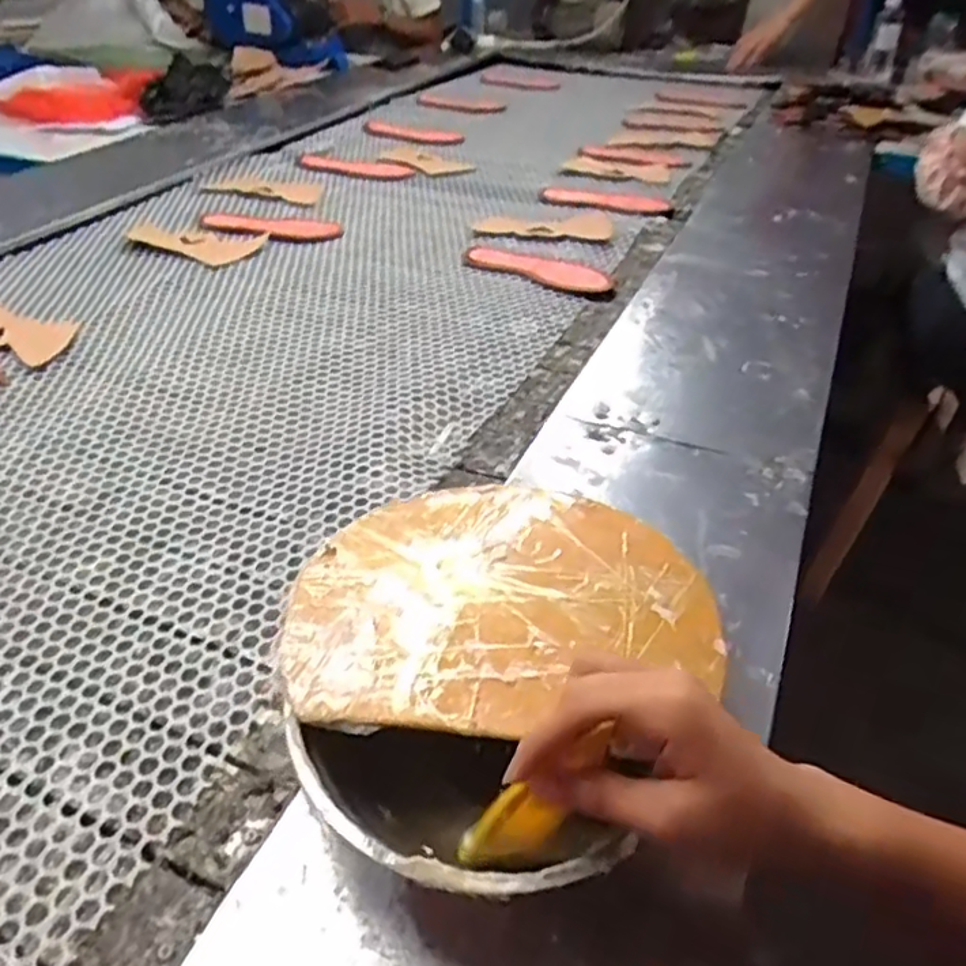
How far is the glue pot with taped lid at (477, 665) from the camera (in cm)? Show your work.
Edge pixels: (277, 665), (728, 665)
Real size ≈ 26.5 cm
Size in the image = 728 - 277 = 451 px
Focal length ≈ 760 px
Distance = focal length · real size / size in the image = 760 · 26.5 / 451 = 44.7 cm
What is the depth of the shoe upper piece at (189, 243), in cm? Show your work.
Edge pixels: (126, 235), (263, 247)
Real size ≈ 19.9 cm
Size in the image = √((263 - 126)² + (247 - 235)²) = 138 px
Distance = focal length · real size / size in the image = 760 · 19.9 / 138 = 109.6 cm
